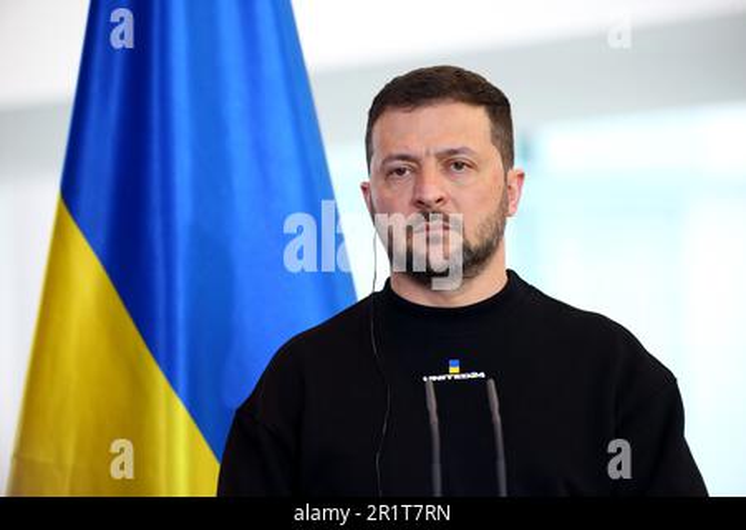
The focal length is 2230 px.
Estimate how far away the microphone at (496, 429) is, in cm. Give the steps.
Edge pixels: (491, 378), (504, 496)
Actual span across the view ≈ 12.2 cm
Span in the image = √((504 − 491)² + (496 − 378)²) = 119 px
Distance = focal length × actual span ÷ span in the image = 2230 × 12.2 ÷ 119 = 228.6 cm
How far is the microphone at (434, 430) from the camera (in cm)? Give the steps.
Edge pixels: (430, 379), (438, 496)
Actual span across the view ≈ 12.0 cm
Span in the image = √((438 − 430)² + (496 − 379)²) = 117 px
Distance = focal length × actual span ÷ span in the image = 2230 × 12.0 ÷ 117 = 228.7 cm
